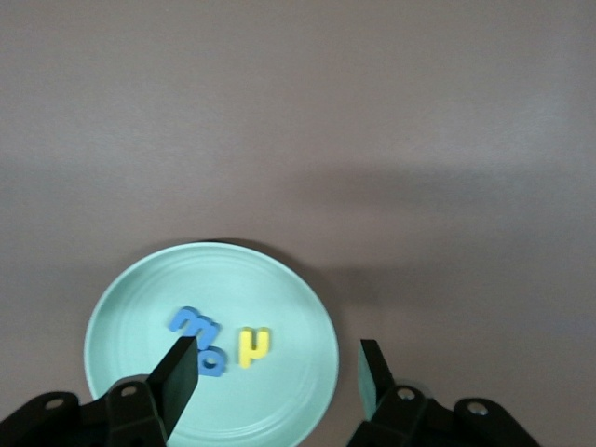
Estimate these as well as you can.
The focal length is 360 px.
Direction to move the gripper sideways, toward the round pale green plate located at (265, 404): left.
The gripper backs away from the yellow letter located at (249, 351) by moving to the right.
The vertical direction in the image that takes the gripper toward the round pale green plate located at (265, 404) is down.
